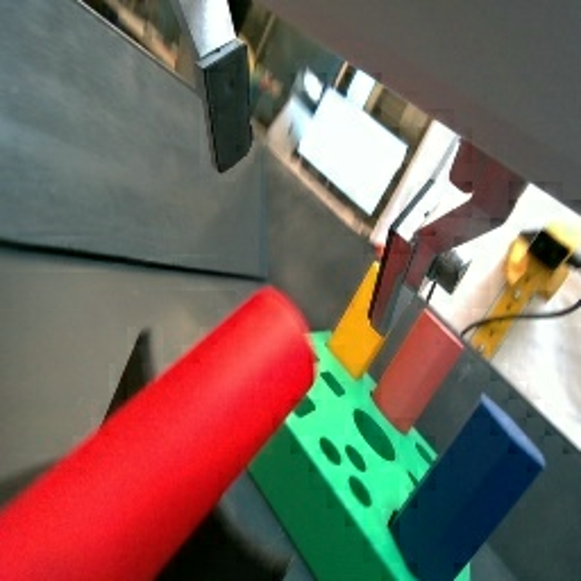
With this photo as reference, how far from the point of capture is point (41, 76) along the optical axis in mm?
329

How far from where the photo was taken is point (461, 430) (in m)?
0.243

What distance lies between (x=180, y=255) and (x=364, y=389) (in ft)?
0.866

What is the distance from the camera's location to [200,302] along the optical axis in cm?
44.1

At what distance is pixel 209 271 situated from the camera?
51.8cm

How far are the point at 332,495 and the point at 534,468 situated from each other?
13.0cm

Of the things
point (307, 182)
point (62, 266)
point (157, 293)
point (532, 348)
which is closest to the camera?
point (62, 266)

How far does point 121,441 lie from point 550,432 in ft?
1.734

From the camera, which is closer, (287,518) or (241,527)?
(241,527)

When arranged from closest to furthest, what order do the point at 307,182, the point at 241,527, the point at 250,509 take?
the point at 241,527 → the point at 250,509 → the point at 307,182

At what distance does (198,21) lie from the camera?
0.127 metres

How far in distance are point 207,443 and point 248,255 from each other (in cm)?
46.8

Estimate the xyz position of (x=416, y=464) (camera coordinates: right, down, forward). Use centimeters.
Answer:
(14.0, 13.8, 37.3)

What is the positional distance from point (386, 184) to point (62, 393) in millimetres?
586

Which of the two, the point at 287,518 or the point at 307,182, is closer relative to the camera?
the point at 287,518

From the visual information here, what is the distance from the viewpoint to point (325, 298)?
1.987ft

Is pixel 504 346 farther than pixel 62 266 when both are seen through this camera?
Yes

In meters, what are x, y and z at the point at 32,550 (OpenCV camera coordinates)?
(-0.078, 0.061, 0.109)

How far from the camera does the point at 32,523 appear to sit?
0.113m

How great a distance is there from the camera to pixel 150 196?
0.426 metres

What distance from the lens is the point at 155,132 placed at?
44.6 cm

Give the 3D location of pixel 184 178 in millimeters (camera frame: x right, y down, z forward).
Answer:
(-135, -115, 483)

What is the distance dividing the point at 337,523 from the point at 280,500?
4.7cm
